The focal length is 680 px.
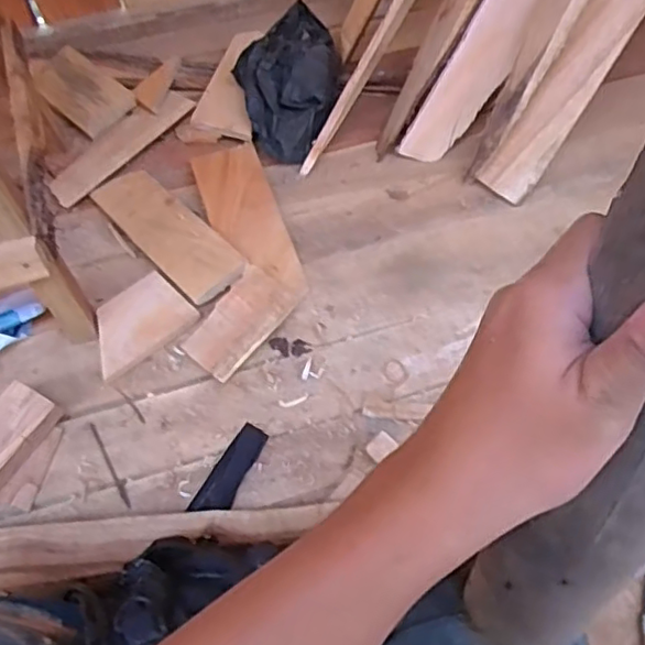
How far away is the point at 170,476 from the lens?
73.2 centimetres

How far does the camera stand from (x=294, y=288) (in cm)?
84.1

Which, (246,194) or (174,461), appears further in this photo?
(246,194)

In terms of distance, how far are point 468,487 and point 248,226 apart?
2.214ft

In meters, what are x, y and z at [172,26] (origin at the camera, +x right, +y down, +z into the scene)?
(-0.255, -0.494, 1.096)

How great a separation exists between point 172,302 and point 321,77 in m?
0.397

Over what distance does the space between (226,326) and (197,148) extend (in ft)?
1.044

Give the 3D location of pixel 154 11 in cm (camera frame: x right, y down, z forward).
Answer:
(-29.4, -53.7, 112.9)

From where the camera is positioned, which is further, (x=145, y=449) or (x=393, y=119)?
(x=393, y=119)

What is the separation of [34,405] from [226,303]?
246 mm

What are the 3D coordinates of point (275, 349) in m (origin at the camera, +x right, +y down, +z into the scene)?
(-0.060, 0.031, 0.809)

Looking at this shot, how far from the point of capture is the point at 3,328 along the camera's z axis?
0.781 metres

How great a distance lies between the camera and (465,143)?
96.5cm

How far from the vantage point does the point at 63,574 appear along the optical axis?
2.098ft

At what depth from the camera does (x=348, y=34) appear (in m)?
1.030

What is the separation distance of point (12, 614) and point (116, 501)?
0.219 meters

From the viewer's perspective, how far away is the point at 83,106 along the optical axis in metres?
0.982

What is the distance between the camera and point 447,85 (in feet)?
3.004

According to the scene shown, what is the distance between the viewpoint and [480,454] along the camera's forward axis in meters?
0.238

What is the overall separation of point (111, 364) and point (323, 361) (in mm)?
250
